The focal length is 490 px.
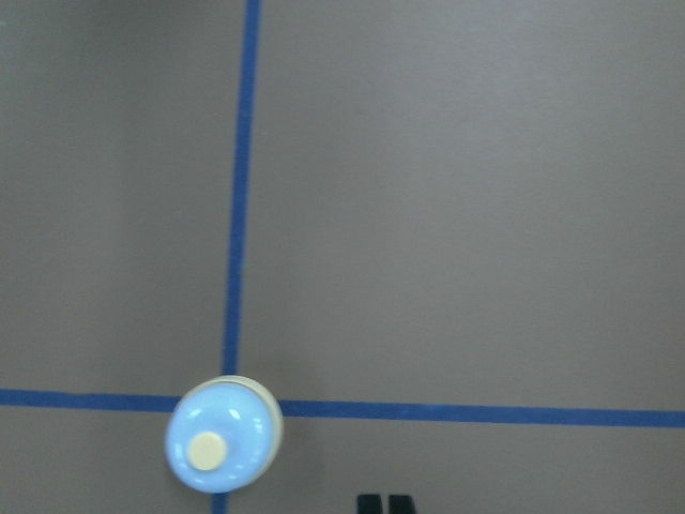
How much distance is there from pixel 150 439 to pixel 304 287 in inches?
5.41

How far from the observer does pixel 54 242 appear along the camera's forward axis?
33.0 centimetres

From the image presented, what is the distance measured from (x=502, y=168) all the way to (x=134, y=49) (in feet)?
0.874

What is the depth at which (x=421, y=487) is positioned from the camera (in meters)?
0.309

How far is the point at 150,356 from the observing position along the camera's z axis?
0.322 m

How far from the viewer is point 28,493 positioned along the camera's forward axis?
312 millimetres

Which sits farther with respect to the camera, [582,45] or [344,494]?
[582,45]

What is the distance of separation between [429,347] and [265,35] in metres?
0.240

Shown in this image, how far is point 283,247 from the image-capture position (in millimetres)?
328

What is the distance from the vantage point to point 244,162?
334 millimetres

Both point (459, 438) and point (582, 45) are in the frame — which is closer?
point (459, 438)

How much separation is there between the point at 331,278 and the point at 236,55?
169mm

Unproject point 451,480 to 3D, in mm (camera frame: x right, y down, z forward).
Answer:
(68, 141, 309)

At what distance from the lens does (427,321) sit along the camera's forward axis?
32.1 cm

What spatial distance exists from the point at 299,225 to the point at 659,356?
0.248 m

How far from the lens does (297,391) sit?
318 mm

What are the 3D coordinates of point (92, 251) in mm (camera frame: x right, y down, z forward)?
(-167, -3, 329)

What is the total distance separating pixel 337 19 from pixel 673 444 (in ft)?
1.169

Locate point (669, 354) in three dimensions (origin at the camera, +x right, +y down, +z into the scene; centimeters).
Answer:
(21.0, 6.4, 31.6)

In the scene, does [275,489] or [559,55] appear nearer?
[275,489]

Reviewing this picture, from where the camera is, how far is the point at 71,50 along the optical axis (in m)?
0.344
